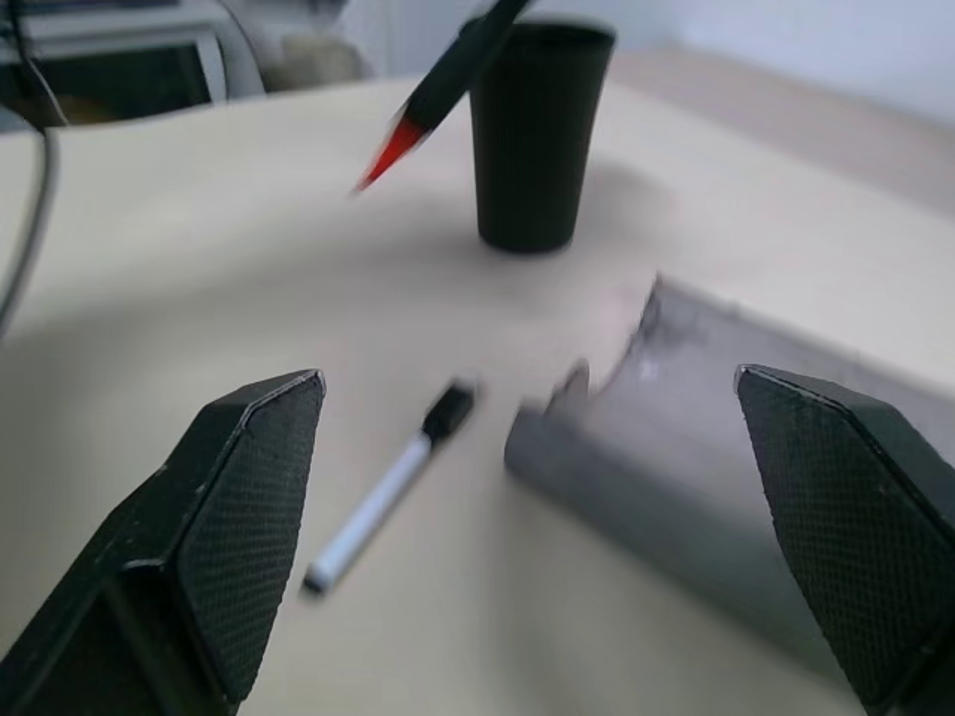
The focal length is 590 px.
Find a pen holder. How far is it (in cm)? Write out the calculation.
Position in the image: (515, 178)
Edge pixels: (474, 122), (588, 146)
Size in the image = √((588 - 474)² + (146 - 122)²) = 116 px
Actual size ≈ 6.3 cm
Distance from the camera = focal length · actual size / size in the image = 590 · 6.3 / 116 = 32.0 cm
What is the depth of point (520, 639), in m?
0.172
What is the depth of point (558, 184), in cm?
31.5
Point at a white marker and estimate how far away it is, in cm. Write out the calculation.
Position in the image: (455, 403)
Edge pixels: (310, 590), (470, 385)
Size in the image = √((470 - 310)² + (590 - 385)²) = 260 px
Actual size ≈ 9.7 cm
Distance from the camera = focal length · actual size / size in the image = 590 · 9.7 / 260 = 22.0 cm
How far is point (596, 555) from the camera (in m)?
0.192
